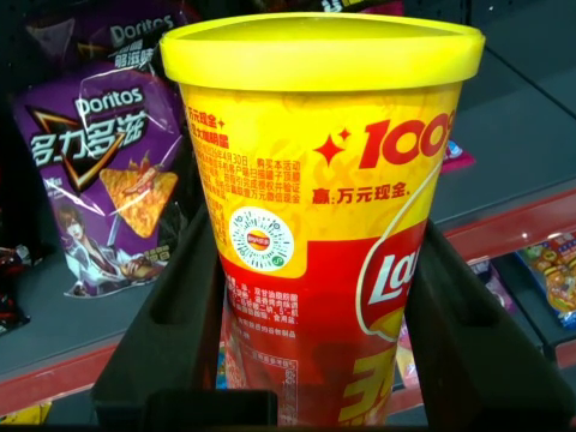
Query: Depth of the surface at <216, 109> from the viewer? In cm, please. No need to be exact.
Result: 7 centimetres.
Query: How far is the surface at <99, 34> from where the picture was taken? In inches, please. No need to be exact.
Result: Roughly 16 inches.
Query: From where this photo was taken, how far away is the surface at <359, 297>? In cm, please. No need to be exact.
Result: The camera is 8 centimetres from the surface at <359, 297>.
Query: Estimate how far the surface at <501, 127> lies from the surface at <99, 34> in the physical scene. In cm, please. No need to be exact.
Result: I get 42 centimetres.
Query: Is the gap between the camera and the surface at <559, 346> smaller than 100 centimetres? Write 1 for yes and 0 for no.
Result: 1
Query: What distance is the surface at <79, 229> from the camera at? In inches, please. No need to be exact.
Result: 15 inches.
